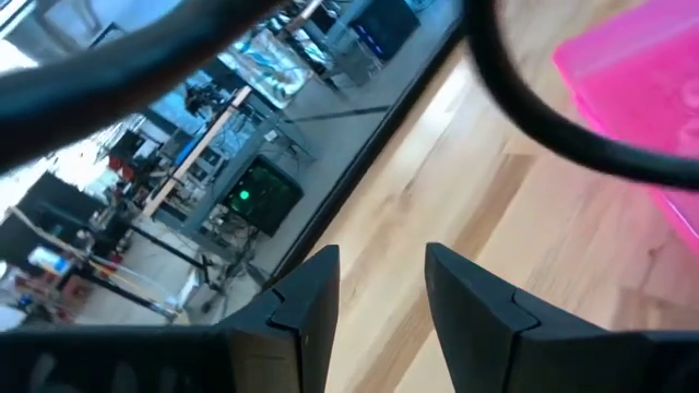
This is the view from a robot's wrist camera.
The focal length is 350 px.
The spot at pixel column 399, row 223 lies at roughly 0.36 m from the camera.
The spot at pixel column 274, row 240 lies at roughly 2.85 m from the camera.
The spot at pixel column 38, row 24 lies at roughly 2.82 m from the camera.
The spot at pixel column 106, row 249 lies at roughly 2.71 m from the camera.
The spot at pixel column 261, row 55 lies at roughly 3.54 m from the camera.
The spot at pixel column 283, row 88 lies at roughly 3.67 m from the camera.
Seen from the camera, the spot at pixel column 397, row 106 lies at a depth of 0.48 m.
The vector from the spot at pixel column 38, row 24 to the spot at pixel column 261, row 55 has a length of 1.77 m.
